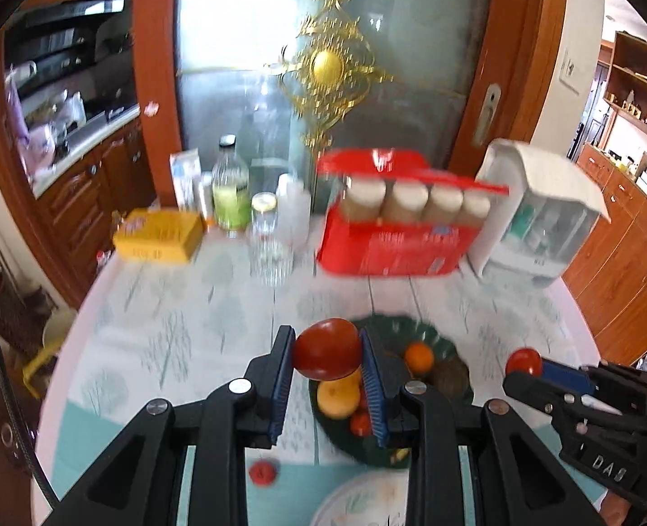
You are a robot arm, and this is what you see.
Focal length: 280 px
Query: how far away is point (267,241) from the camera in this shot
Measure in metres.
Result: 0.487 m
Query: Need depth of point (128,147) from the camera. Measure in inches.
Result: 50.9 in
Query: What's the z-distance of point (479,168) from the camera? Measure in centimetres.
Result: 55.5 cm
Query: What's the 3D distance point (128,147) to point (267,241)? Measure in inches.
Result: 60.0 in
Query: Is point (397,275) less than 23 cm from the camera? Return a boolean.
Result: false
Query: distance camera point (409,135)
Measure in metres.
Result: 0.529 m
